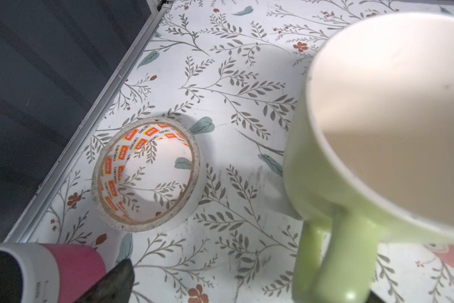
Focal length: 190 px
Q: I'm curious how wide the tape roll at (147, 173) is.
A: 3.6 in.
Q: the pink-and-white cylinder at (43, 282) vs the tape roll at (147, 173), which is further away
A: The tape roll.
